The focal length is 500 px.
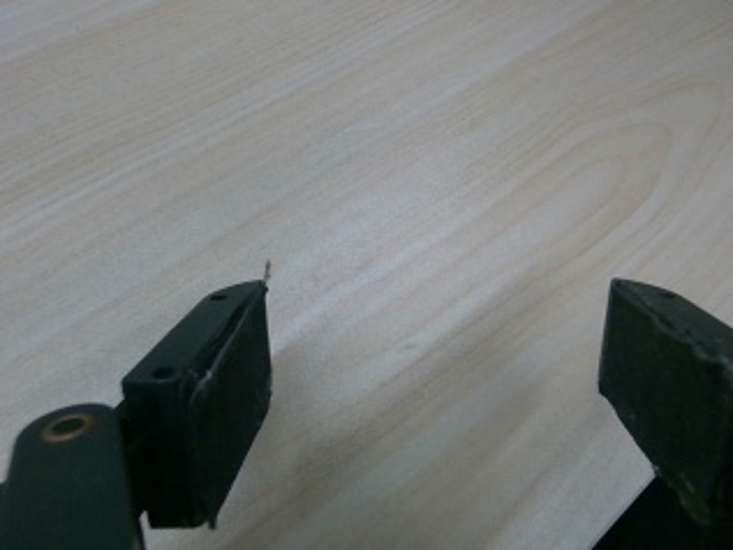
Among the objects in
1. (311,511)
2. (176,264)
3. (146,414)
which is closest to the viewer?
(146,414)

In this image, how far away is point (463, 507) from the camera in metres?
0.106

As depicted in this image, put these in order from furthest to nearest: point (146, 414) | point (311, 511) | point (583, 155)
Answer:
point (583, 155) → point (311, 511) → point (146, 414)

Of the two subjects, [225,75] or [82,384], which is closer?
[82,384]

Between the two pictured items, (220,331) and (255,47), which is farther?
(255,47)

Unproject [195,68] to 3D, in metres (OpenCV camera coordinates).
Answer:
(-0.050, -0.061, 0.150)

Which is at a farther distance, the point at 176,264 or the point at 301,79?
the point at 301,79

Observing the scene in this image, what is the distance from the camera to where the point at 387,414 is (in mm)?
113

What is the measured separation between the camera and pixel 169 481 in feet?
0.213

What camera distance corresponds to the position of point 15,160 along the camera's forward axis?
135 mm

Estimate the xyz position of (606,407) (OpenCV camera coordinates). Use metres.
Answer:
(0.058, 0.032, 0.116)

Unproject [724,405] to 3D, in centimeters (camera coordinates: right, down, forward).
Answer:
(4.5, 1.6, 6.0)

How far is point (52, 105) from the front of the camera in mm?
143

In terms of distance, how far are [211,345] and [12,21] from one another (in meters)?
0.144

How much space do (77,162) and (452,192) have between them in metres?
0.100

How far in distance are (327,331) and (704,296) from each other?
10.1cm

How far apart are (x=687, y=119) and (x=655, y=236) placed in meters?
0.049

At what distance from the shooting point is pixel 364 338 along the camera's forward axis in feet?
0.394

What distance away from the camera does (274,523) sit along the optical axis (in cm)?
10.4

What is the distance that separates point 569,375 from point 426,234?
0.165 ft

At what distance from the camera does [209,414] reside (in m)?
0.068

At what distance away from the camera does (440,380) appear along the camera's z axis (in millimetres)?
117

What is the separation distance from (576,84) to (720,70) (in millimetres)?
56
